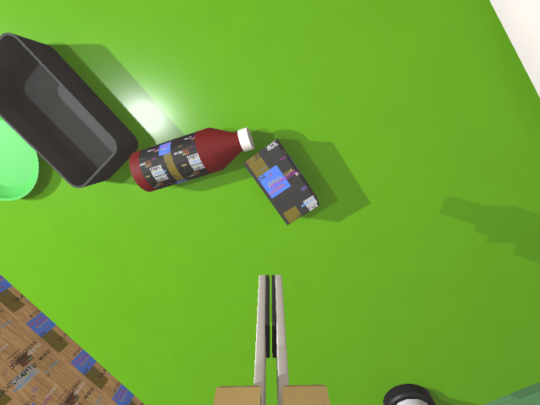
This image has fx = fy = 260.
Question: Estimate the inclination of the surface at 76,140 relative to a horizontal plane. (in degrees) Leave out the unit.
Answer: 0

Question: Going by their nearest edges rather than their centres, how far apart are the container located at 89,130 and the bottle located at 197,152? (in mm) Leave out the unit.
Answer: 14

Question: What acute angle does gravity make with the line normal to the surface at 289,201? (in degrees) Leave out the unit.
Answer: 0

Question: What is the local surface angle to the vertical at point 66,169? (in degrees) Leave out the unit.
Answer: 0

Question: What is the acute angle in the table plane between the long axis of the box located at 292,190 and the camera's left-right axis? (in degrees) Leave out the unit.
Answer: 55

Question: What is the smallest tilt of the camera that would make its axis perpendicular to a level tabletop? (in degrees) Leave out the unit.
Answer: 17

